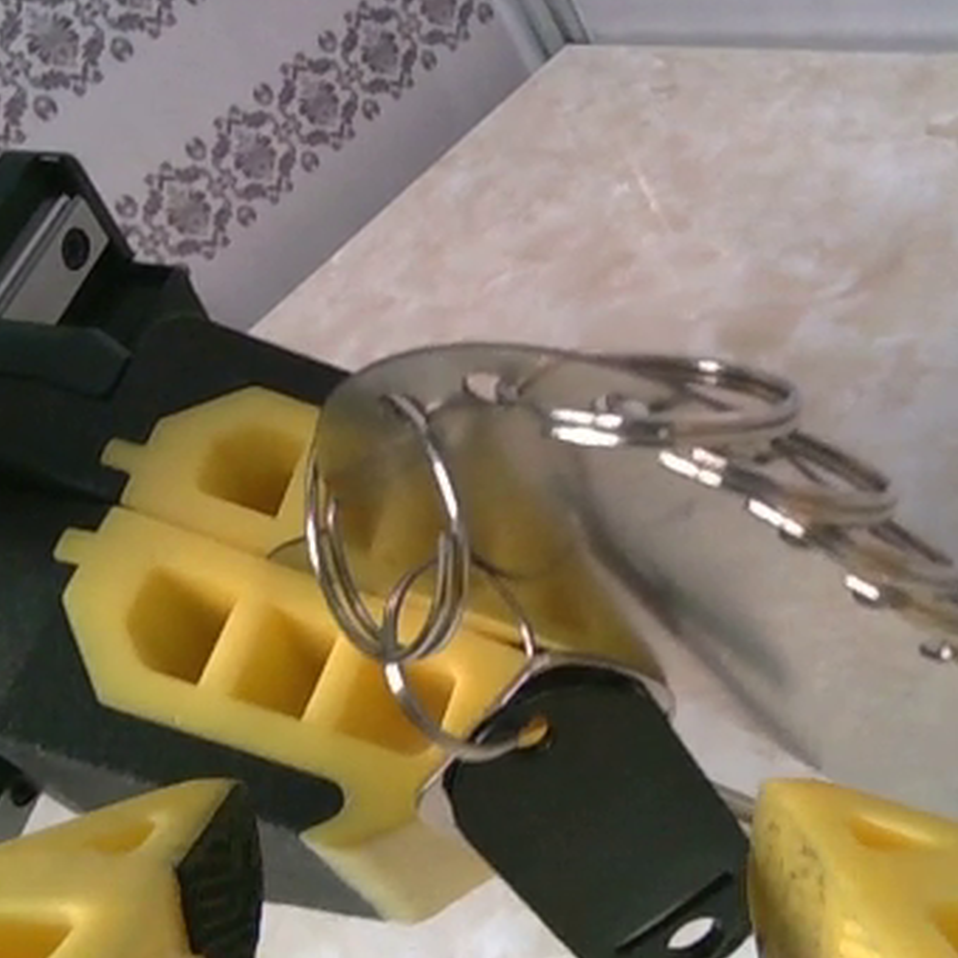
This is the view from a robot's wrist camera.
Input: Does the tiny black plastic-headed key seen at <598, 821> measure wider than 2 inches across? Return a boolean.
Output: False
